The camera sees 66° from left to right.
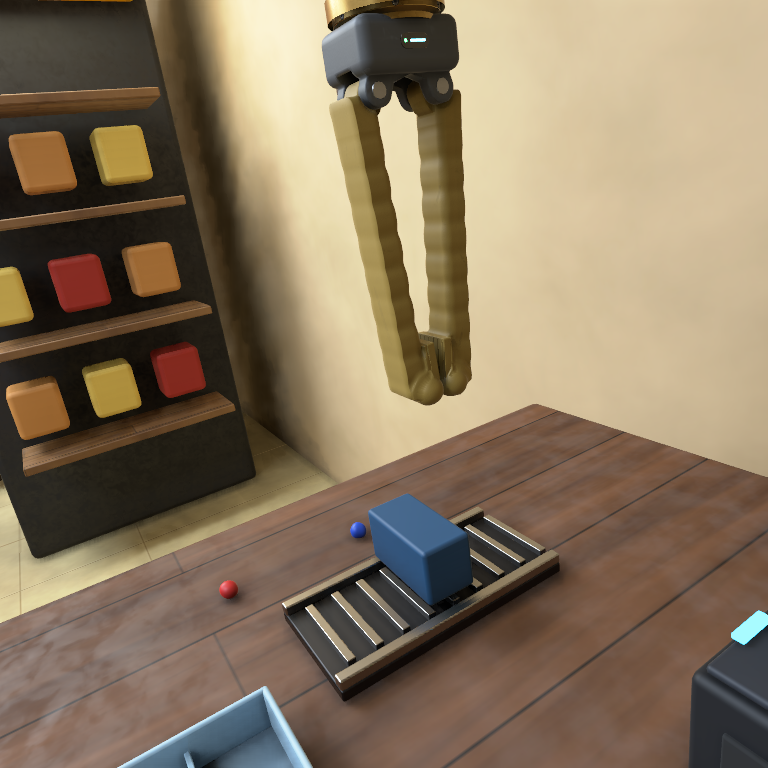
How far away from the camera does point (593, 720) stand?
0.415 m

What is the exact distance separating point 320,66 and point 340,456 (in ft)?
4.775

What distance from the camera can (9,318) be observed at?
1947mm

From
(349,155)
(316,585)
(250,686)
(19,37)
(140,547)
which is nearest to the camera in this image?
(349,155)

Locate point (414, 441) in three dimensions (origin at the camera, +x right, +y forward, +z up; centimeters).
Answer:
(9.8, 189.9, -18.6)

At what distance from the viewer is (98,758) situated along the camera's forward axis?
0.442 meters

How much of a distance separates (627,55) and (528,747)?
98.1 cm

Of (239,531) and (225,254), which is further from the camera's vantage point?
(225,254)

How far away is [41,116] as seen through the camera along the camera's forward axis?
6.701 feet

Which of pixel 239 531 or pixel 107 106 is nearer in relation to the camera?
pixel 239 531

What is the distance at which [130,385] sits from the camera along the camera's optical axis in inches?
86.21

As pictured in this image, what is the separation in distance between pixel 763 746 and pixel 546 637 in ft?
0.648

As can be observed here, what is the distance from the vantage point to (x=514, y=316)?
1331mm

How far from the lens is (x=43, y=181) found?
1.918m

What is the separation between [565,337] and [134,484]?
196.6 centimetres

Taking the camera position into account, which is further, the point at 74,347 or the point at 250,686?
the point at 74,347

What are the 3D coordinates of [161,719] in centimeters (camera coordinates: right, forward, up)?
(-17.7, 46.8, -26.7)

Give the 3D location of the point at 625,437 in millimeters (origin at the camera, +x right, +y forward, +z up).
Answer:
(333, 811, -74)

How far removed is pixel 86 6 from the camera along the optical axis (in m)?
2.044

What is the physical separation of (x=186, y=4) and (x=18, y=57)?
842 millimetres

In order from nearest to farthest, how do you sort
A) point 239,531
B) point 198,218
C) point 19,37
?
point 239,531 → point 19,37 → point 198,218

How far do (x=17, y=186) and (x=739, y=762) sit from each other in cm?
243.8

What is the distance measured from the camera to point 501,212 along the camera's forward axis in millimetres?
1272
